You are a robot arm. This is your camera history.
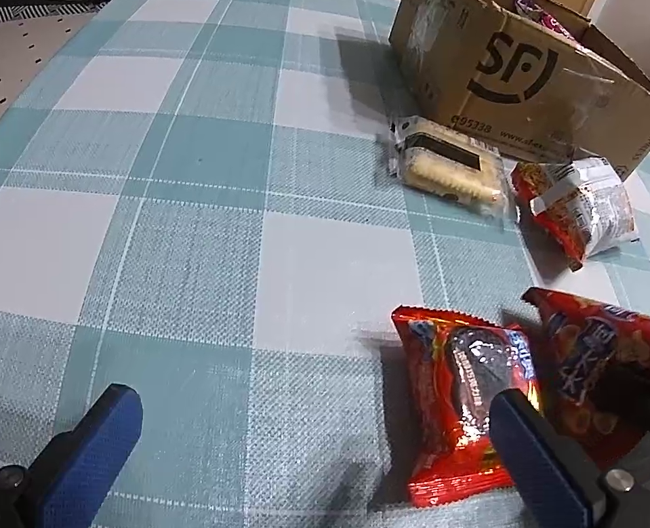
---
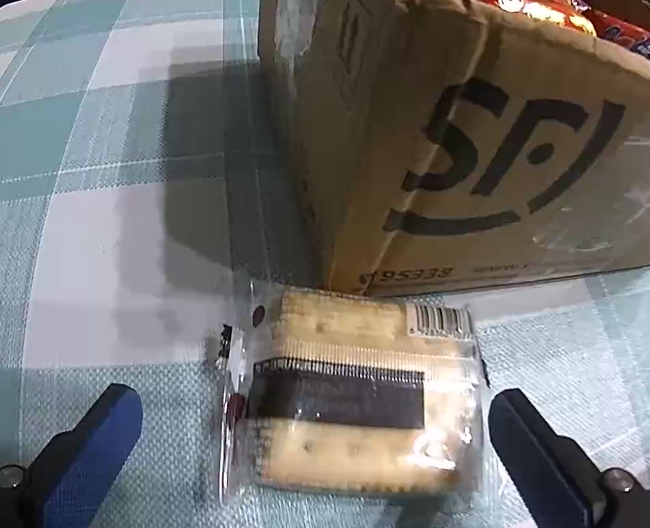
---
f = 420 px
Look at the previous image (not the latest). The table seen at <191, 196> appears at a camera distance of 23 cm.
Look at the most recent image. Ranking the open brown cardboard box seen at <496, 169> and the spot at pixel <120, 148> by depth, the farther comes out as the spot at pixel <120, 148>.
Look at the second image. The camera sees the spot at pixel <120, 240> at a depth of 16 cm.
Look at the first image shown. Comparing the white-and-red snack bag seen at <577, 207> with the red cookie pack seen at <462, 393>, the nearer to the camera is the red cookie pack.
